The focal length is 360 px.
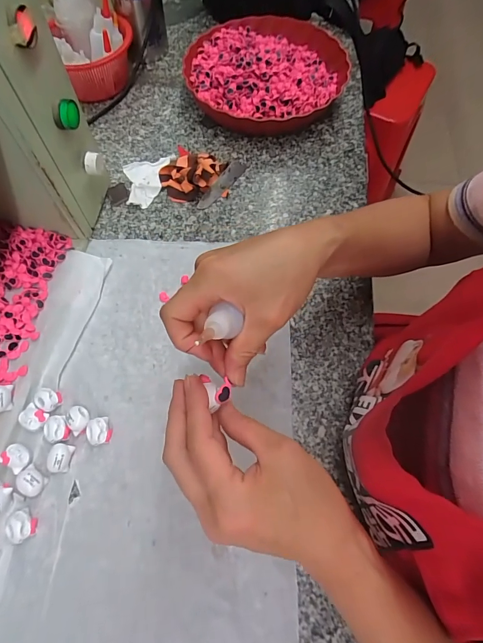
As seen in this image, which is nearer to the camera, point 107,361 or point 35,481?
point 35,481

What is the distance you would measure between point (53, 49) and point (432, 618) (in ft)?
1.749

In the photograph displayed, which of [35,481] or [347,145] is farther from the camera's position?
[347,145]

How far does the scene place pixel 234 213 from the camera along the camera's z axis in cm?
48.0

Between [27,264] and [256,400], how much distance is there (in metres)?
0.307

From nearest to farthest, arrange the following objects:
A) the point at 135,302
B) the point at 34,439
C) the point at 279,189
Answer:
the point at 34,439, the point at 135,302, the point at 279,189

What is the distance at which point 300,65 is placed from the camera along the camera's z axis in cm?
54.7

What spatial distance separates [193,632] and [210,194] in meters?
0.468

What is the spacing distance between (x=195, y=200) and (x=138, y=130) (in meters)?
0.173

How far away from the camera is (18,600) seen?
1.012 ft

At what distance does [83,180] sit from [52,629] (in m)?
0.458

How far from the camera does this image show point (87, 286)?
1.367ft

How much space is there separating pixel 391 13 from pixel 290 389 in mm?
1621

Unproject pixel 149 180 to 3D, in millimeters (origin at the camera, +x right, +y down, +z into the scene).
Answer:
(-132, -200, 488)

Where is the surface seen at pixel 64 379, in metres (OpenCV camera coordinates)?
(-0.193, 0.062, 0.378)

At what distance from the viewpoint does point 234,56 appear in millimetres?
528

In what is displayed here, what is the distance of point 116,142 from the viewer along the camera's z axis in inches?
20.67

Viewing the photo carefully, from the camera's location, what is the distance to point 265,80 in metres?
0.509

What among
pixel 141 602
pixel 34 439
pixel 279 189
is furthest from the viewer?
pixel 279 189

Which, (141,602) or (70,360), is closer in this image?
(141,602)

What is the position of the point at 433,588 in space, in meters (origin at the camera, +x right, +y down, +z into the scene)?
(0.115, 0.161, 0.237)

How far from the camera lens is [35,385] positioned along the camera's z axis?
0.365 meters

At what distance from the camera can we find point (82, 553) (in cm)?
32.5
